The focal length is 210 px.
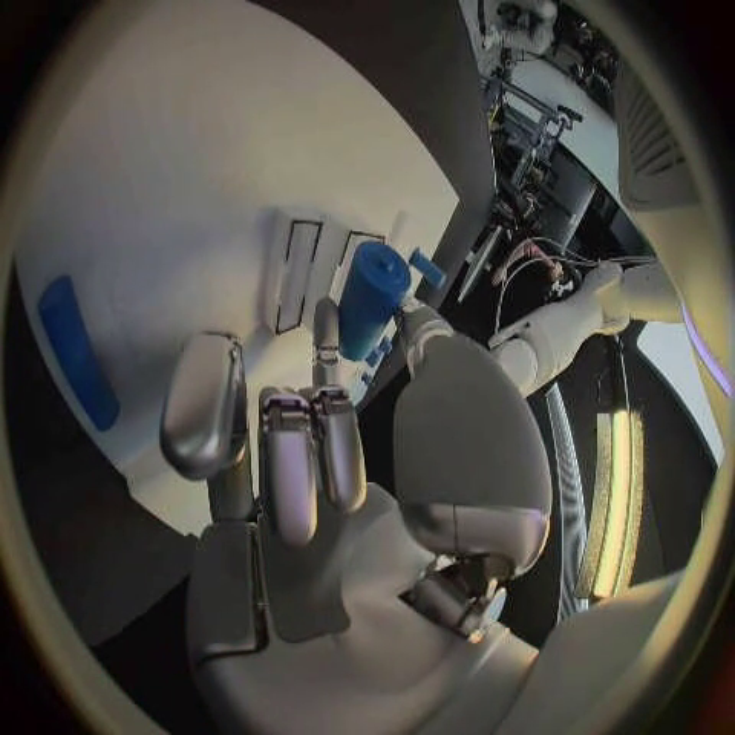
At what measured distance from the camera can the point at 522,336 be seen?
12.46 inches

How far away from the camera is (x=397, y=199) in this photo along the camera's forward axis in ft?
0.48

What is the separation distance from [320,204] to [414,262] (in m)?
0.14

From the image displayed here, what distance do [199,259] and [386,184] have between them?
12.5cm

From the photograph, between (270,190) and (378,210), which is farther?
(378,210)

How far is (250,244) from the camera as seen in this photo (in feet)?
0.27

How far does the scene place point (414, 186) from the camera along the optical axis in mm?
152

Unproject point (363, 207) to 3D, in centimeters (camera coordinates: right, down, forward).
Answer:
(0.0, -8.6, 12.5)

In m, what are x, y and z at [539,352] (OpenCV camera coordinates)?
(0.316, -0.018, 0.290)

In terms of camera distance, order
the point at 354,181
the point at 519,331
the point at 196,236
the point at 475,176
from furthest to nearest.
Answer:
1. the point at 519,331
2. the point at 475,176
3. the point at 354,181
4. the point at 196,236

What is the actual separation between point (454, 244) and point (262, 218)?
39.0cm

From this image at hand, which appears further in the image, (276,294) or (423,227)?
(423,227)

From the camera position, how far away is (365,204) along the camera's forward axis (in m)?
0.12

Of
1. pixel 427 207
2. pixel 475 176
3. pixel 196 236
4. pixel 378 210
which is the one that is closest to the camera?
pixel 196 236

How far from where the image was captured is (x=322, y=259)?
107mm

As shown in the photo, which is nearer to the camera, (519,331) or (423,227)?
(423,227)

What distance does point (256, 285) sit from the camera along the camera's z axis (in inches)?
3.79

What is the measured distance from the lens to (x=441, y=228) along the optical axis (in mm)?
261

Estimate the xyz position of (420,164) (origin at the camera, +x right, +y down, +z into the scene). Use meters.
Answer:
(0.048, -0.136, 0.139)

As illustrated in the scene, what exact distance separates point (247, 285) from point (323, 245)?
43 mm

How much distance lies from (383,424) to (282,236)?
0.55 meters

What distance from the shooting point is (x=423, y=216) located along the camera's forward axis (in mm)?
197

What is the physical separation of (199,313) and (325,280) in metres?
0.07
